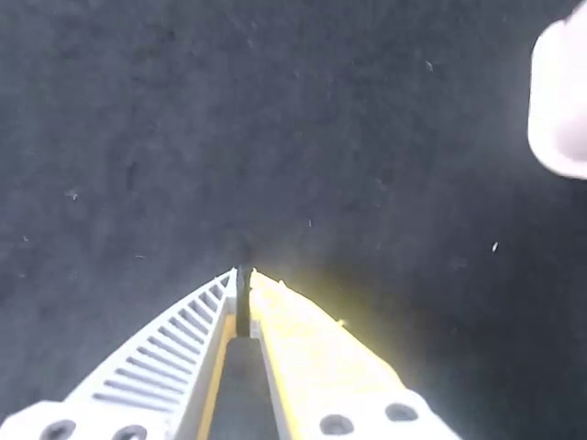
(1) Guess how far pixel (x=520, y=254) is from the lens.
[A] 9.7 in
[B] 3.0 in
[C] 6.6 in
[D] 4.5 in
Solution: C
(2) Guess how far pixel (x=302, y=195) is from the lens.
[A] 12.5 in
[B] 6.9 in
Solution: B
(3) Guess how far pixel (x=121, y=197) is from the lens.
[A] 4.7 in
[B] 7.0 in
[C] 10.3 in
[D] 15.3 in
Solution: B
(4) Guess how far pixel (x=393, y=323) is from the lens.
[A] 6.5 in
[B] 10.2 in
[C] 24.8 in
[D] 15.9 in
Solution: A
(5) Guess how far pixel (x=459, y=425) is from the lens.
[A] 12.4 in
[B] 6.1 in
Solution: B
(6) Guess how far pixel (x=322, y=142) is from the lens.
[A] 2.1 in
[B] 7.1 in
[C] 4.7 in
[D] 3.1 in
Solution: B
